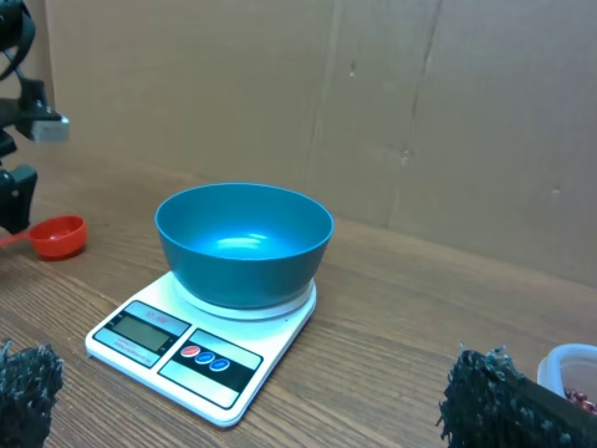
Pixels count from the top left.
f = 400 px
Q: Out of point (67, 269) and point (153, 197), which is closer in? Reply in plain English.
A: Point (67, 269), it seems.
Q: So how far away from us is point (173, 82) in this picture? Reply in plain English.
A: That's 0.732 meters.
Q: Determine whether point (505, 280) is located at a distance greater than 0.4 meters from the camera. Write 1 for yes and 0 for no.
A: 1
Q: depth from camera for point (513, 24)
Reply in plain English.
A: 0.502 meters or so.
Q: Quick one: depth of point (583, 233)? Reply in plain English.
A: Estimated at 0.540 meters.
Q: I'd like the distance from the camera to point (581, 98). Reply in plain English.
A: I'd estimate 0.498 meters.
